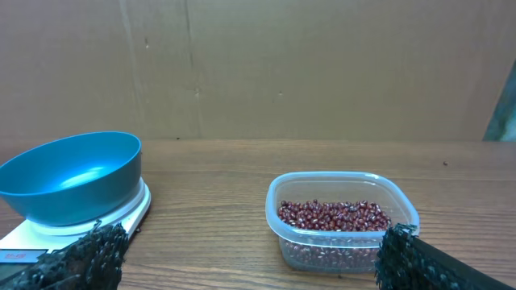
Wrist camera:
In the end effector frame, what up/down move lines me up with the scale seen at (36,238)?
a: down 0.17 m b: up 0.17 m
a
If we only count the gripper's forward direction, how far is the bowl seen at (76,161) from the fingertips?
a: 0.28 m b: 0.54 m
a
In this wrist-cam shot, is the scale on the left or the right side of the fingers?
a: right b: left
b
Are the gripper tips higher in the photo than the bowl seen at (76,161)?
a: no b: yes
a
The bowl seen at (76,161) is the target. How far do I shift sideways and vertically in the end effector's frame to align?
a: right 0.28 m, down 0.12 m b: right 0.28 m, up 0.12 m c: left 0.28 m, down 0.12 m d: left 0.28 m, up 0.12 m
c
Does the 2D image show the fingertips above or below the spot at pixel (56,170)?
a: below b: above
a
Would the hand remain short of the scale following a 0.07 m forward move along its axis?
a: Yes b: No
a
